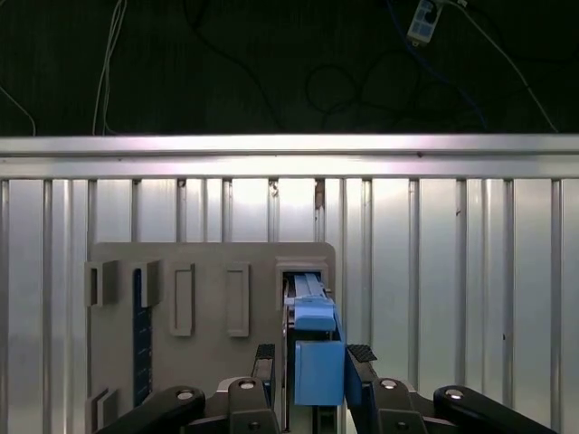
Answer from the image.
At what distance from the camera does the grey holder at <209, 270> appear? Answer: 30.1 centimetres
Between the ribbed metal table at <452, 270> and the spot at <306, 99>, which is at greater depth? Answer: the spot at <306, 99>
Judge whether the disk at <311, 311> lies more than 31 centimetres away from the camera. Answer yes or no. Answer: no
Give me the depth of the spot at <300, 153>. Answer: 30.9 centimetres
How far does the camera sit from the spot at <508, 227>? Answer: 30.5 centimetres
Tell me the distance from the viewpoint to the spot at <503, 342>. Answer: 30.5 centimetres
